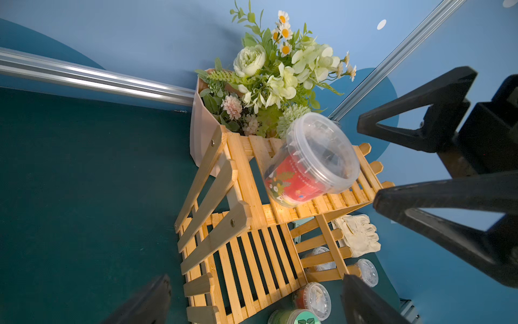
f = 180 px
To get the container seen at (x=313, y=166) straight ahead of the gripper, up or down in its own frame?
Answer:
up
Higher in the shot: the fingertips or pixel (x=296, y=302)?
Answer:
the fingertips
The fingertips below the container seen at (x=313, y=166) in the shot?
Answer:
yes
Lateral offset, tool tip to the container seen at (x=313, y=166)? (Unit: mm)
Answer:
right 41
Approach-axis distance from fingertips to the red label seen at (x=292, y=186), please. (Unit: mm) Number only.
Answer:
69
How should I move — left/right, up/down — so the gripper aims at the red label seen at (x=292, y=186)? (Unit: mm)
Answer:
right 31, up 12
